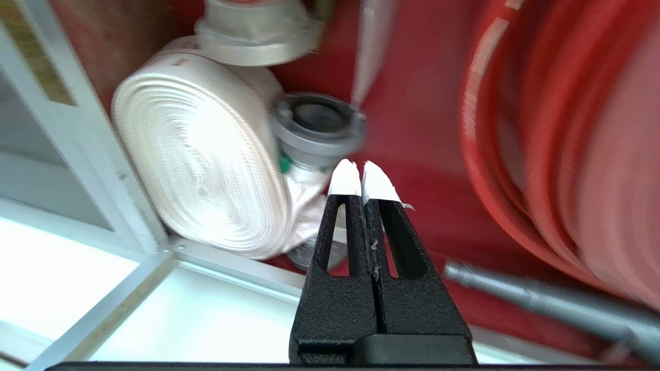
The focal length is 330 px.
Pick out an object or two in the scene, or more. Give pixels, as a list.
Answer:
- pale blurred strip (368, 52)

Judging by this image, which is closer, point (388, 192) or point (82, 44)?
point (388, 192)

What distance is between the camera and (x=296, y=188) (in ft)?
1.276

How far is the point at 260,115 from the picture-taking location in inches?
13.38

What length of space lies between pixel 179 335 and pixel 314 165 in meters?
0.320

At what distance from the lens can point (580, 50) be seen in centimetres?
20.5

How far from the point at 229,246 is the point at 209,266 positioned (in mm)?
46

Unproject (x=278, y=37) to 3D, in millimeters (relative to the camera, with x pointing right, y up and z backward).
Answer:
(-42, 119, -264)

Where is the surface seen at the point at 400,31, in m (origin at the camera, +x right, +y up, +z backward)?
(0.070, 0.157, -0.338)

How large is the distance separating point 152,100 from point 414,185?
33.9cm

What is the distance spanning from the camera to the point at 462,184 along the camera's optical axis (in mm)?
450

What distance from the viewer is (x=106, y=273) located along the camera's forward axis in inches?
20.93

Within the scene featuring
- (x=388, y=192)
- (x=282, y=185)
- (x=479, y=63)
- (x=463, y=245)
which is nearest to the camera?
(x=388, y=192)

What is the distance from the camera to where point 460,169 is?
435 millimetres

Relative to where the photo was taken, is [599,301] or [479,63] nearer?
[479,63]

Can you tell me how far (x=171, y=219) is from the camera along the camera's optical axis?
0.453 meters

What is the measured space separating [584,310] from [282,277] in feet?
1.325

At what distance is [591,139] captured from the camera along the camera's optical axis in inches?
8.60
